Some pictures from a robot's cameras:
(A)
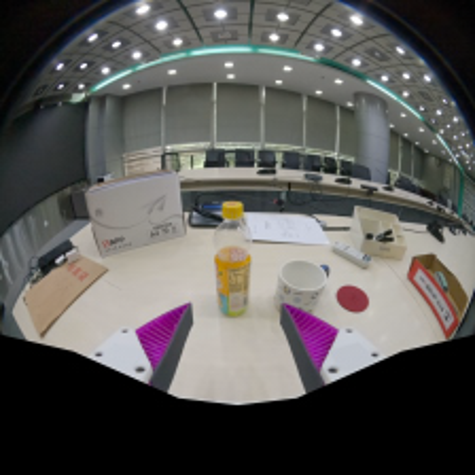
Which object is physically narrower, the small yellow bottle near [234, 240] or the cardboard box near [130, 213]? small yellow bottle
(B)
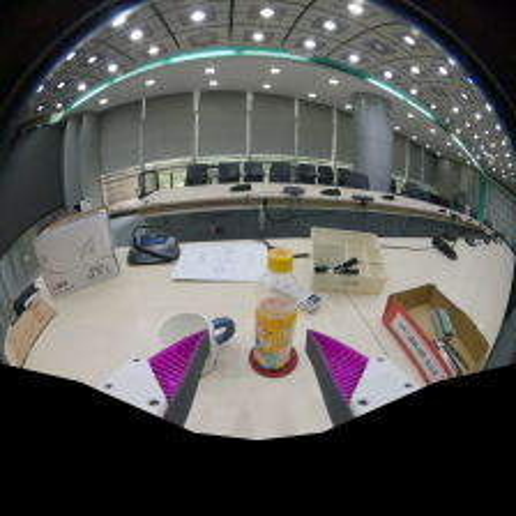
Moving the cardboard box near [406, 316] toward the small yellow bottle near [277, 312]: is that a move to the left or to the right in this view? left
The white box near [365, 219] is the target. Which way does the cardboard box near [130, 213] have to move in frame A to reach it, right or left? right
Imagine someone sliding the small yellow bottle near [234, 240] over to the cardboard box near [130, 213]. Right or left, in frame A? left
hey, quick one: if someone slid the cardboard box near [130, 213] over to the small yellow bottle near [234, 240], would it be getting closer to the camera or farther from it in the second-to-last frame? closer
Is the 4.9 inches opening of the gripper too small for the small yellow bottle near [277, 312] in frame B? no
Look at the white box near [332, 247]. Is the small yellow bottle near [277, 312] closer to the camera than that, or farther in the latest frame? closer
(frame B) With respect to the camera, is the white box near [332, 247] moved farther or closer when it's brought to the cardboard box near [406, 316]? closer
